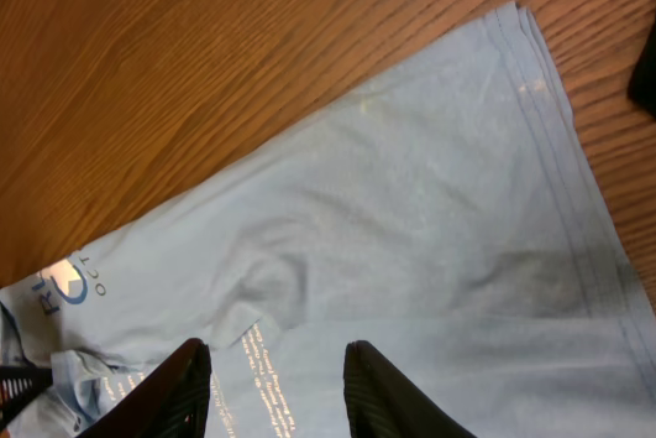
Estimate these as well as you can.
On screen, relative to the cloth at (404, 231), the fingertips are lower.
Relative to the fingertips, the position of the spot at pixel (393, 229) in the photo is higher.
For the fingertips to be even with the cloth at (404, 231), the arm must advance 0.162 m.
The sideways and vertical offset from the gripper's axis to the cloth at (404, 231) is 0.083 m to the right and 0.048 m down.
